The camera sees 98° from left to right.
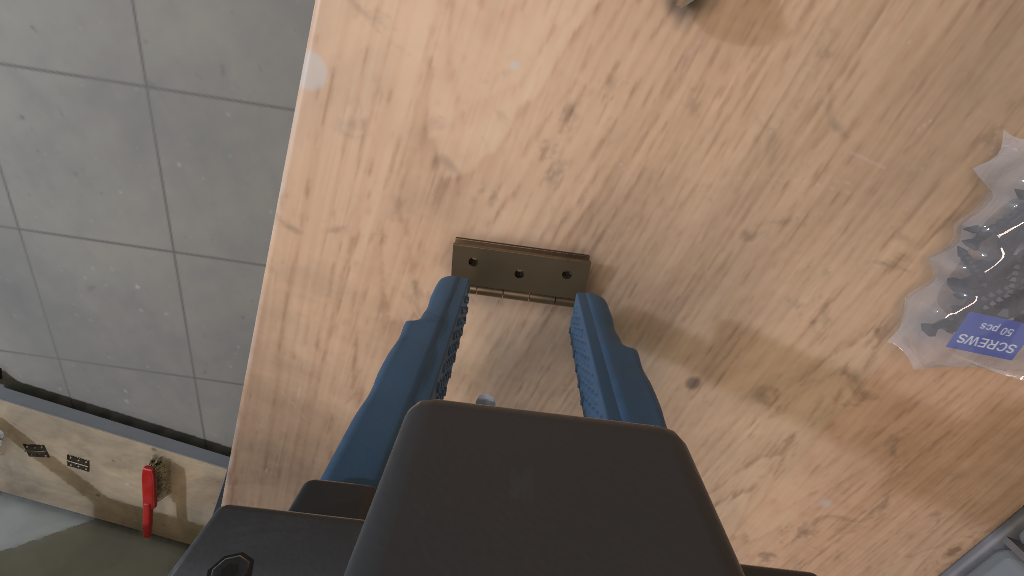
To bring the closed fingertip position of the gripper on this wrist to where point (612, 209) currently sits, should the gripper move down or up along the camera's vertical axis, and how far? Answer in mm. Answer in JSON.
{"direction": "up", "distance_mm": 42}

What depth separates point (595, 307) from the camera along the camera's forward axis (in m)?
0.153

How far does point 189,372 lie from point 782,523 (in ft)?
5.052

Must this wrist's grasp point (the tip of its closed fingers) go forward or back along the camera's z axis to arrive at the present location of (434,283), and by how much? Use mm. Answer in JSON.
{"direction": "forward", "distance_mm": 53}

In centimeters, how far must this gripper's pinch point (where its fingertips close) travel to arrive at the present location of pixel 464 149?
7.6

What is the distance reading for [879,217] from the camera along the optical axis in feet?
0.660

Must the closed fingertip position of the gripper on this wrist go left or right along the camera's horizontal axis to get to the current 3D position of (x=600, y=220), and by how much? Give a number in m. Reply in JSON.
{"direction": "right", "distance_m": 0.038}

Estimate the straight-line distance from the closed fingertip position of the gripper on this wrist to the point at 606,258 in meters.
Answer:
0.065

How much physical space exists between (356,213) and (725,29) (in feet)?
0.568

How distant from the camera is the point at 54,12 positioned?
961mm

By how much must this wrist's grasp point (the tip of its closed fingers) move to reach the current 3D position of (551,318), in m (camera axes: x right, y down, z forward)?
(0.017, 0.009, 0.059)

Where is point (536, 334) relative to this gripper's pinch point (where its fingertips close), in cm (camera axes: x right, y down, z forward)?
(0.9, 1.8, 6.3)

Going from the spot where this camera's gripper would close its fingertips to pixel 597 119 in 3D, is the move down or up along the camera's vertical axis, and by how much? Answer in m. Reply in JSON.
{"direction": "up", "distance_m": 0.078}

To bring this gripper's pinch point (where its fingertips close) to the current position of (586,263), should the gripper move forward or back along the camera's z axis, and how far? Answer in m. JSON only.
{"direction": "forward", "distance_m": 0.036}

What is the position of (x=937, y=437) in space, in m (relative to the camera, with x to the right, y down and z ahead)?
(0.236, 0.083, 0.248)

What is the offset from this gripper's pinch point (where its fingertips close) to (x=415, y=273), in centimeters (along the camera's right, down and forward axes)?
(-5.1, -1.3, 5.1)

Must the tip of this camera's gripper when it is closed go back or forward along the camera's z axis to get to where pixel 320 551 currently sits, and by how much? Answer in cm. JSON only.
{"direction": "back", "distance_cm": 11.4}

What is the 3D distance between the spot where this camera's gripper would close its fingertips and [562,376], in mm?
87

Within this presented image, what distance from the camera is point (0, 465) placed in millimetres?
1364

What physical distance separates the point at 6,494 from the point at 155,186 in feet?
3.925
